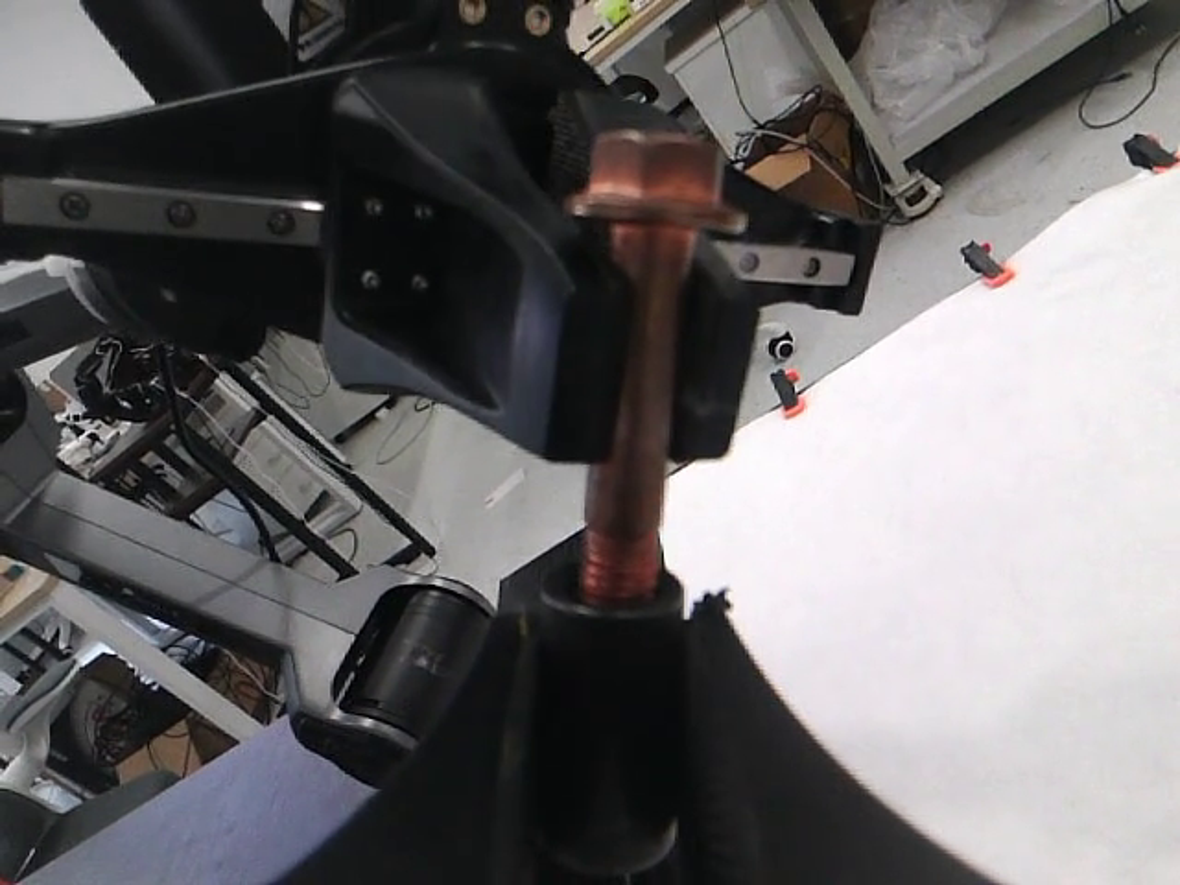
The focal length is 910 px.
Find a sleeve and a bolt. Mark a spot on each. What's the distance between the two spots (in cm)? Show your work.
Sleeve: at (611, 736), depth ≈ 10.1 cm
Bolt: at (637, 367), depth ≈ 10.0 cm
Difference in the image plane ≈ 4.1 cm
Depth difference = 10.1 − 10.0 = 0.1 cm
Total distance = √(difference in the image plane² + depth difference²) = √(4.1² + 0.1²) = 4.1 cm
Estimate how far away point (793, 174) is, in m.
2.512
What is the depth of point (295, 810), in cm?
71.8
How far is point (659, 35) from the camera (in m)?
2.953
